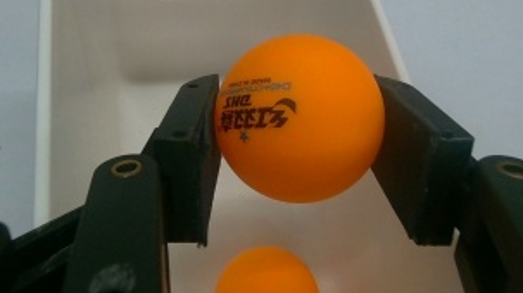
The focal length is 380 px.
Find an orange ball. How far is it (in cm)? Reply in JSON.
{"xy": [266, 278], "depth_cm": 13.9}
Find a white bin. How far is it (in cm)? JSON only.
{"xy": [152, 23], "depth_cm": 16.5}
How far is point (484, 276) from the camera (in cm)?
6.8
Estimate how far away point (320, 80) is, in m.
0.081
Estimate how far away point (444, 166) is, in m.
0.074
